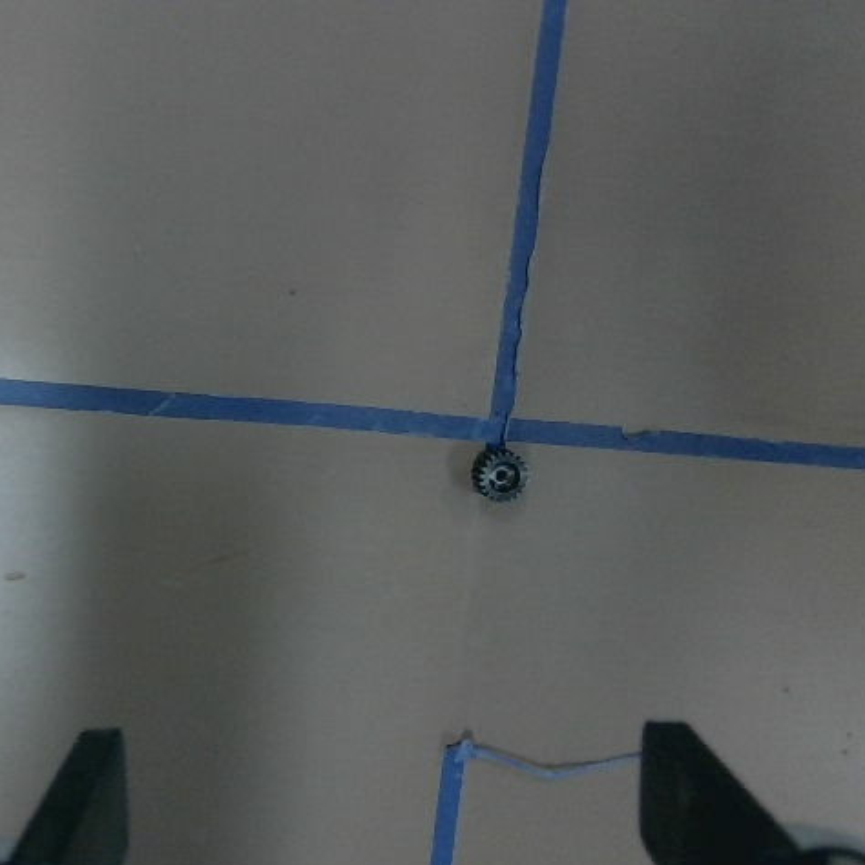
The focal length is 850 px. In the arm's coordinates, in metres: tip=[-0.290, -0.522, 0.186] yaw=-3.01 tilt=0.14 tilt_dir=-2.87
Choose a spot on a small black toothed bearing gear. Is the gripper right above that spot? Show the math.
Small black toothed bearing gear: at (499, 469)
Where the gripper would land: (282, 537)
Error right in the image ≈ 0.090 m
Error up in the image ≈ 0.025 m
Image right, in the arm's axes = (cos(yaw), sin(yaw)) = (cos(-3.01), sin(-3.01)) = (-0.991, -0.131)
Image up, in the arm's axes = (-sin(yaw), cos(yaw)) = (0.131, -0.991)
Move = error right × image right + error up × image up = 0.090 × (-0.991, -0.131) + 0.025 × (0.131, -0.991) = (-0.086, -0.037) m
Goal = tip + move = (-0.290, -0.522) + (-0.086, -0.037) = (-0.376, -0.559) m
Length of the move = √((-0.086)² + (-0.037)²) = 0.094 m
Lined up (within 0.02 m)? 0.094 ≥ 0.02, so no
